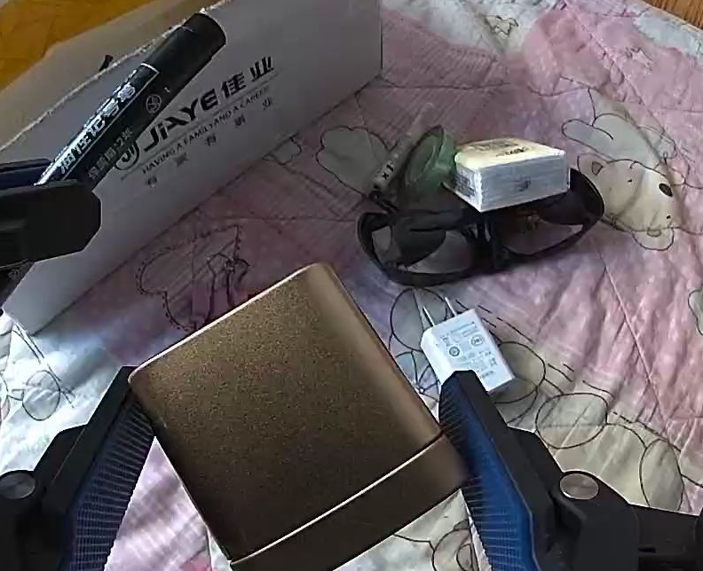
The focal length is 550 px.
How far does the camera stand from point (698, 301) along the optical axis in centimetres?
27.9

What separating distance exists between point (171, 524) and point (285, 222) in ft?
0.591

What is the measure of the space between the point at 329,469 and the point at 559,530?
0.046m

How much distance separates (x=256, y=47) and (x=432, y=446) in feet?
0.781

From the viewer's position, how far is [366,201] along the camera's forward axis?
322mm

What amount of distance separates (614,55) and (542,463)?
0.417m

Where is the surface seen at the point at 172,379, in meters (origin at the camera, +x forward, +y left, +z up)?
(0.110, 0.037, -0.020)

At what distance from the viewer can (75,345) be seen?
0.919 ft

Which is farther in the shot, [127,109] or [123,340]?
[123,340]

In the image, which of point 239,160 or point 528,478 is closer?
point 528,478

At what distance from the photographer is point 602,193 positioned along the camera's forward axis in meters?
0.321

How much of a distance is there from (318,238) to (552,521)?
249 mm

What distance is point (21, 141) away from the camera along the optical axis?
0.657 feet

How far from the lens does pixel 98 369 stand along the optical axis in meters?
0.273

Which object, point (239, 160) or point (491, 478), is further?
point (239, 160)

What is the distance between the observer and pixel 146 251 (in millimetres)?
310

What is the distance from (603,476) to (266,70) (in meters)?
0.278

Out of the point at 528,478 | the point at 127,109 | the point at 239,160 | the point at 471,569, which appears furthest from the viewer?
the point at 239,160

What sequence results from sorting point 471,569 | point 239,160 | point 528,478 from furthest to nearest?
point 239,160 > point 471,569 > point 528,478

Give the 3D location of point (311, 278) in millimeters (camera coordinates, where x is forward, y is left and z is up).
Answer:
(116, 9, 1)

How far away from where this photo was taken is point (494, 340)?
0.851 ft

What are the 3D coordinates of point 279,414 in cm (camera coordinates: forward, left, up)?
(10.7, 1.4, -2.6)

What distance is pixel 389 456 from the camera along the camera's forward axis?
0.337ft
